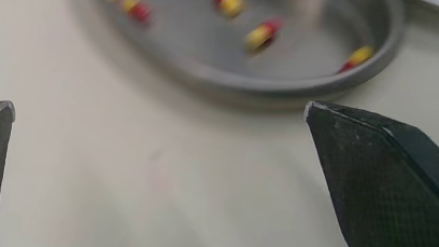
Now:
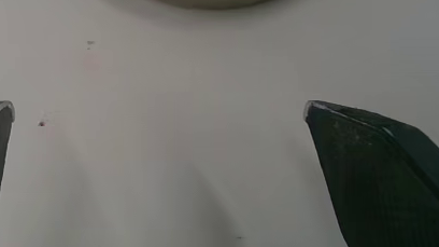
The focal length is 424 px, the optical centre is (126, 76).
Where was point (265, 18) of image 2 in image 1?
hidden
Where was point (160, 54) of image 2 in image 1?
[225, 171]
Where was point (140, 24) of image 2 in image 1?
[200, 136]
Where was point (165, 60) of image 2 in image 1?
[231, 179]
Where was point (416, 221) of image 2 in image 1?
on the gripper
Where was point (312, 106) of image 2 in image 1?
on the gripper
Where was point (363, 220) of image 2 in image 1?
on the gripper
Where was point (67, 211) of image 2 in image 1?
out of view
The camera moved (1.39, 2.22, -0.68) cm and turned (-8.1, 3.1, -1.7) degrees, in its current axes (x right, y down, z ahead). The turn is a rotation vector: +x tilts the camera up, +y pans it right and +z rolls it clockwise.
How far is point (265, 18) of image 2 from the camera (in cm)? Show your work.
Match in image 1: hidden, so can't triangulate
Depth by eye ~ 17.8 cm
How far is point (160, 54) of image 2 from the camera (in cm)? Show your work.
Match in image 1: (225, 171)
Lens distortion: small
Corrected for the turn = (225, 171) rotated by (8.1, -3.1, 1.7) degrees = (197, 111)
Disparity in y = 111 - 54 = 57 px
Pixels from centre = 111 - 76 = 35 px
Depth = (focal length * move down - pixels from centre * move ahead) / disparity = (424 * 2.22 - 35 * (-0.68)) / 57 = (941.28 - (-23.8)) / 57 = 965.08 / 57 = 16.9 cm
